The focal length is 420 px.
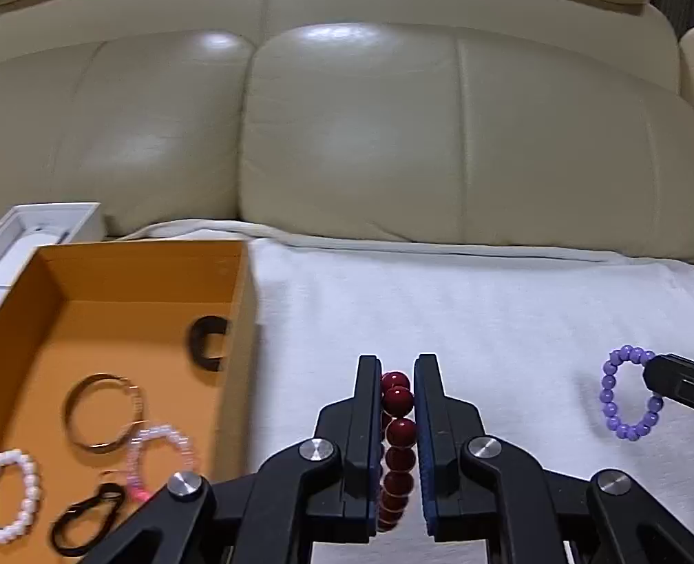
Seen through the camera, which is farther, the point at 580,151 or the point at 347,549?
the point at 580,151

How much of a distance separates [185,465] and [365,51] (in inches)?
17.36

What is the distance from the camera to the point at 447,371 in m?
0.294

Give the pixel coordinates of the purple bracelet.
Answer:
(629, 392)

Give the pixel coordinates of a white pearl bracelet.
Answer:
[9,496]

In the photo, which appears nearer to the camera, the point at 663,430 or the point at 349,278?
the point at 663,430

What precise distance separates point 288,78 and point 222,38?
0.139m

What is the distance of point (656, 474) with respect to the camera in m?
0.212

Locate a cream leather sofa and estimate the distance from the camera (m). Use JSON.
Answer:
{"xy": [391, 116], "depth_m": 0.421}

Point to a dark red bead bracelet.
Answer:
(396, 433)

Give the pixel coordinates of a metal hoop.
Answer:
[98,409]

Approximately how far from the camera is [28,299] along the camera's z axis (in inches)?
10.73

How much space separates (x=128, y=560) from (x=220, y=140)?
466 mm

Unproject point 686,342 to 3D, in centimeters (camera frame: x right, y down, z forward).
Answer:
(33.1, 6.6, 31.6)

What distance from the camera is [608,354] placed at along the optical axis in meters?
0.308

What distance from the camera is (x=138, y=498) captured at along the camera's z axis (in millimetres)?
200

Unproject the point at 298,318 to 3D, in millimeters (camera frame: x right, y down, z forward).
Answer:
(-39, 29, 340)

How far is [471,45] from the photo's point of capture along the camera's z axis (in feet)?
1.407

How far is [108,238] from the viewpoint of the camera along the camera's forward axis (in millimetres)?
431

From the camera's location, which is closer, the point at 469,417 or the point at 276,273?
the point at 469,417

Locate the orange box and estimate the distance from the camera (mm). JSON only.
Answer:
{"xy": [74, 310], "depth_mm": 315}

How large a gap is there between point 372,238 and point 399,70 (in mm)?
190

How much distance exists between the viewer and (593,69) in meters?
0.437
